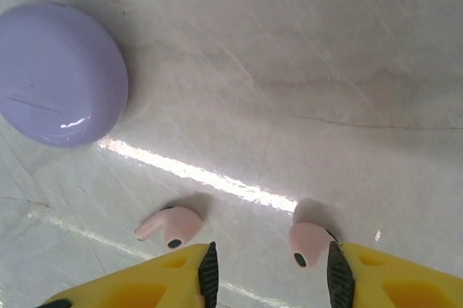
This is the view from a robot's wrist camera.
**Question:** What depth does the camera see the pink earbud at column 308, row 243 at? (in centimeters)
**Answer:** 12.4 centimeters

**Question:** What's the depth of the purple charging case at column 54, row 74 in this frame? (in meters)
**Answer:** 0.109 meters

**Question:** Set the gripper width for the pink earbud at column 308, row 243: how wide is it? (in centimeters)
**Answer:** 1.6 centimeters

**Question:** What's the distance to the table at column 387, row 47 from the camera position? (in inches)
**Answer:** 4.2 inches

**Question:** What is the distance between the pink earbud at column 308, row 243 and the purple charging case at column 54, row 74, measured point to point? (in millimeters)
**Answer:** 100 millimeters

